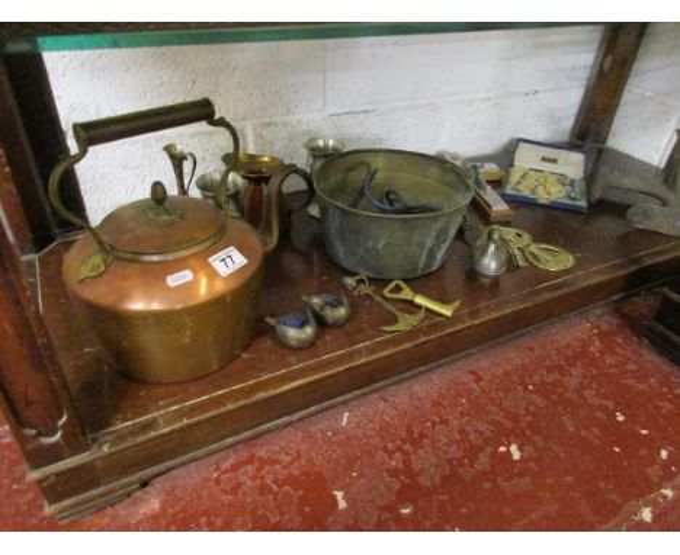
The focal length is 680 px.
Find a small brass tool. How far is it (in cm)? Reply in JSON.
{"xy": [419, 298], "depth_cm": 92.7}
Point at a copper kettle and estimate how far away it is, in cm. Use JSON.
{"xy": [169, 262], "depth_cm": 70.6}
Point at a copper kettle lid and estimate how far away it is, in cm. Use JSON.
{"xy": [162, 227], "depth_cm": 72.3}
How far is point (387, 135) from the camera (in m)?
1.241
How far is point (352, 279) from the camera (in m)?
0.953
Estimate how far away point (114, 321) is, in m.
0.702
